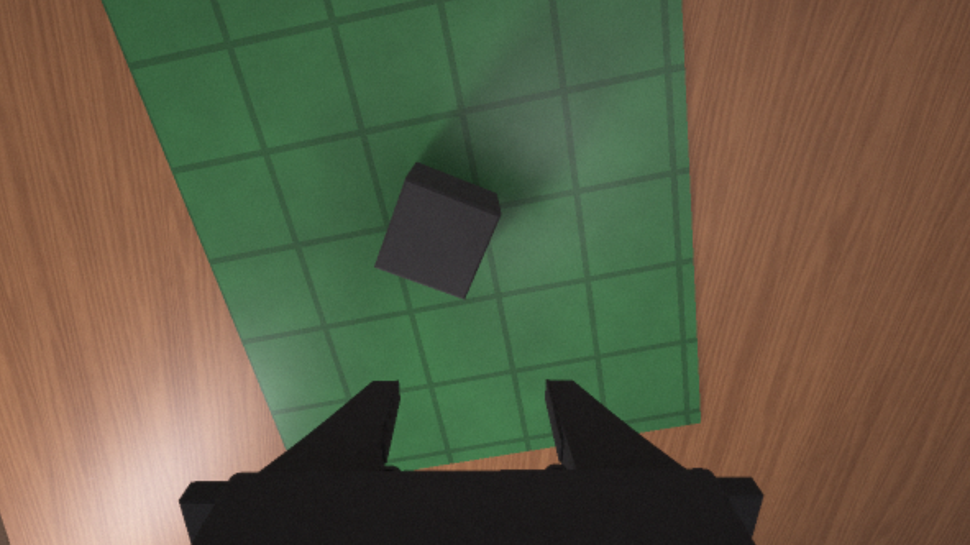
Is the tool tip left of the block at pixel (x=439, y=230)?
no
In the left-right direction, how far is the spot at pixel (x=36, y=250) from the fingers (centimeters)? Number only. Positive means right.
-24.8
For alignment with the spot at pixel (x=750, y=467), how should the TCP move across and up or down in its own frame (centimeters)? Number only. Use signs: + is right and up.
19.2, -16.4
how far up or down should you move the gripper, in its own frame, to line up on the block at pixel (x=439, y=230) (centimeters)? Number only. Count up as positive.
2.3
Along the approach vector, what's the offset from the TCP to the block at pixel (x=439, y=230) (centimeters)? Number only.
9.0
